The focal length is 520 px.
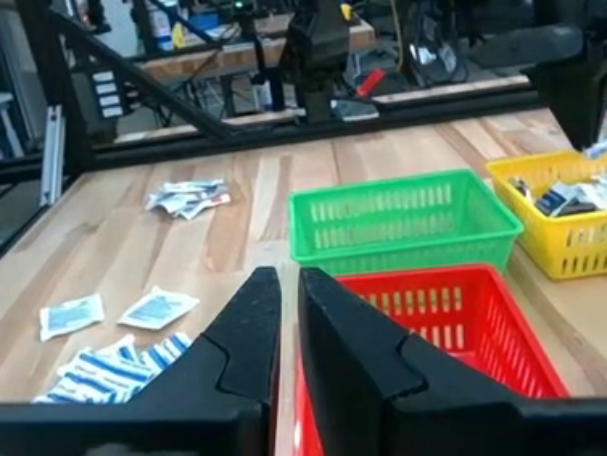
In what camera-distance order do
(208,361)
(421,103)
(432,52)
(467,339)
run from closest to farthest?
(208,361) < (467,339) < (421,103) < (432,52)

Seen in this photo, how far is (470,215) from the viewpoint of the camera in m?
0.435

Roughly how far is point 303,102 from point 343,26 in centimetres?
11.9

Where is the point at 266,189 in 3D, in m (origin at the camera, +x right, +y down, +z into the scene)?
(-0.044, -0.045, 0.606)

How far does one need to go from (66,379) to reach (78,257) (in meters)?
0.209

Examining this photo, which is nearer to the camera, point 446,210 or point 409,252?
point 409,252

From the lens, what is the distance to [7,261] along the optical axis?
51.9 cm

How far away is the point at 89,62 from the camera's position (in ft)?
2.490

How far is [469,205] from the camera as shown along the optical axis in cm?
43.9

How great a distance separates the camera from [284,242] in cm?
49.0

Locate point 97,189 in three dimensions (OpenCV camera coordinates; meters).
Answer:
(-0.279, -0.052, 0.681)

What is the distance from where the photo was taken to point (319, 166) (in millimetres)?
648

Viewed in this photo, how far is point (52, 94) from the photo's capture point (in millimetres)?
698

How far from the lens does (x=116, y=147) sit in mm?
788

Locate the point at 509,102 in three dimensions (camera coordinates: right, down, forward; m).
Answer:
(0.282, -0.174, 0.747)

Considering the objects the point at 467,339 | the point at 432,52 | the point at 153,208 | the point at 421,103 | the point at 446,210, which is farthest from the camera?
the point at 432,52

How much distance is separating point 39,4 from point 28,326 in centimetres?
46.1

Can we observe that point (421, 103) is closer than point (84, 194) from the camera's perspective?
No

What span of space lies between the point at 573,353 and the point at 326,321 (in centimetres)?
28.6

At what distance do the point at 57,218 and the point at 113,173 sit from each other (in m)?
0.144

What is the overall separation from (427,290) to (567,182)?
0.723 ft

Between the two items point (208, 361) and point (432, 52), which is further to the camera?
point (432, 52)

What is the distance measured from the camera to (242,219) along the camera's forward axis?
54.3 centimetres
